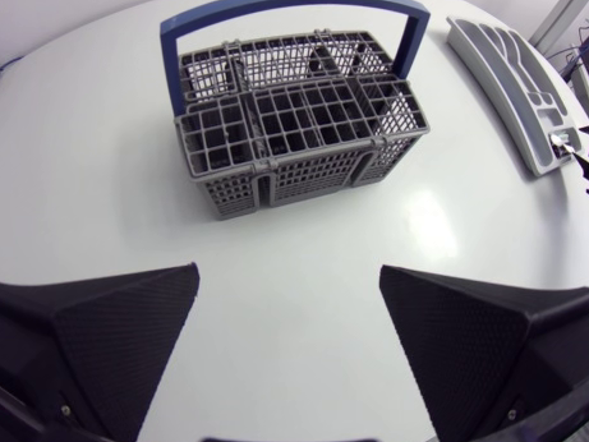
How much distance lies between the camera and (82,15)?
0.39 metres

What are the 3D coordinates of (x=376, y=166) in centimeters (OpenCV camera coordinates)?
(8.8, -5.7, 29.7)

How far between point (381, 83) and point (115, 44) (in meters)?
0.48

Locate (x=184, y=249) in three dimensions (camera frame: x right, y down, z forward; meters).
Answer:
(-0.122, 0.033, 0.306)

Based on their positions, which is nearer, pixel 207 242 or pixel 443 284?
pixel 443 284

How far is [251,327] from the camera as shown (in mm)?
290

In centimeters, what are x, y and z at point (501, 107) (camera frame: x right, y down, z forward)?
(37.9, -19.6, 39.8)

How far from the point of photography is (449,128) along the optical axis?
389mm

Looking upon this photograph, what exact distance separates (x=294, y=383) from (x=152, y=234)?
0.23m

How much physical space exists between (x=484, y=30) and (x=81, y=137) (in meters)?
0.82

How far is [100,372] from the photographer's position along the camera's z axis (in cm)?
4.8

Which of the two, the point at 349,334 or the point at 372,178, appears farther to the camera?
the point at 372,178

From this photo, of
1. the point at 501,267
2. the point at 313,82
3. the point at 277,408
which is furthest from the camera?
the point at 501,267

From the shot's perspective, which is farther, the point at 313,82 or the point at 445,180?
the point at 445,180

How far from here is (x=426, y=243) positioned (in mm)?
333

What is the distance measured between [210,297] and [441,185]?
12.77 inches

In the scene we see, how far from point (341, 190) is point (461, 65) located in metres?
0.40

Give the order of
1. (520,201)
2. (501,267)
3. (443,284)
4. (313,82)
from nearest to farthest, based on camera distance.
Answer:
(443,284) < (313,82) < (501,267) < (520,201)

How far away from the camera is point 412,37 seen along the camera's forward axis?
0.21 metres

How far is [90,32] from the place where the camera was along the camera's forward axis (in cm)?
39.8

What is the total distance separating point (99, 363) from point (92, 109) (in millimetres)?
451

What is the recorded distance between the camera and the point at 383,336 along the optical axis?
0.30 meters

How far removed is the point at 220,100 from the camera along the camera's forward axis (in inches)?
8.73
